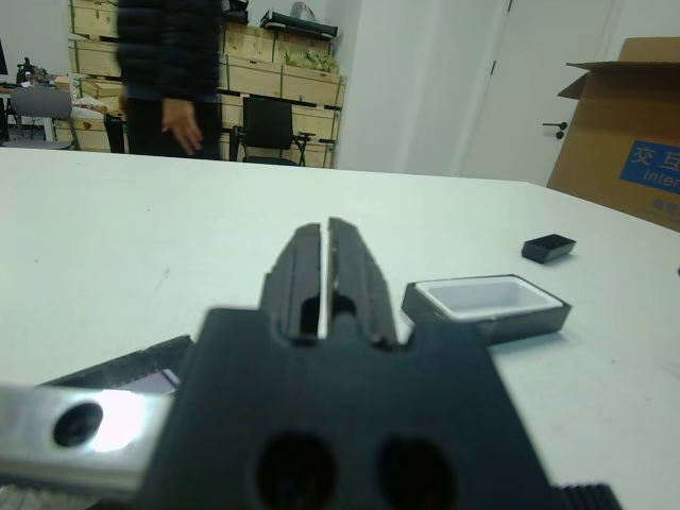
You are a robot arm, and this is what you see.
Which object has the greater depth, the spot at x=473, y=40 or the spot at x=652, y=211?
The spot at x=473, y=40 sits farther back.
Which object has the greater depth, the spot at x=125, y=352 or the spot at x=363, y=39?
The spot at x=363, y=39 sits farther back.
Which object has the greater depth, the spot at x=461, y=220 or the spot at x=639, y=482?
The spot at x=461, y=220 sits farther back.
